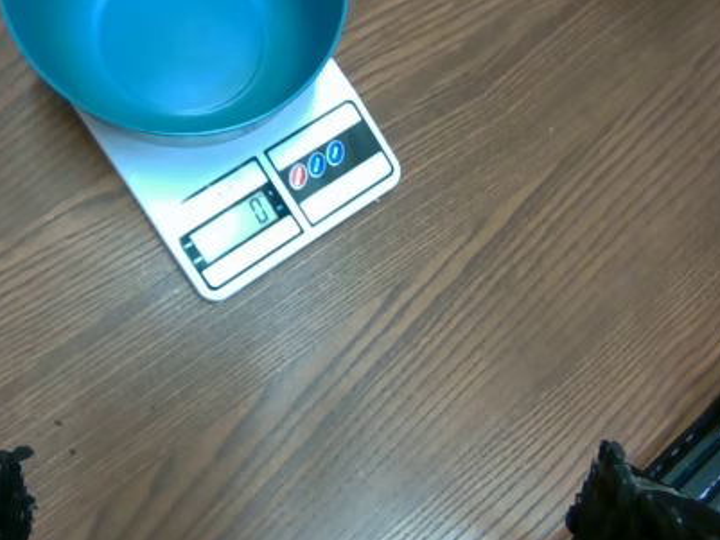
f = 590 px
Input: fingers to the blue bowl at (178, 42) how far
Round it. Tell me briefly.
Output: 32cm, roughly.
Input: Would you need to slide right to line up with the scale at (243, 196)?
Output: No
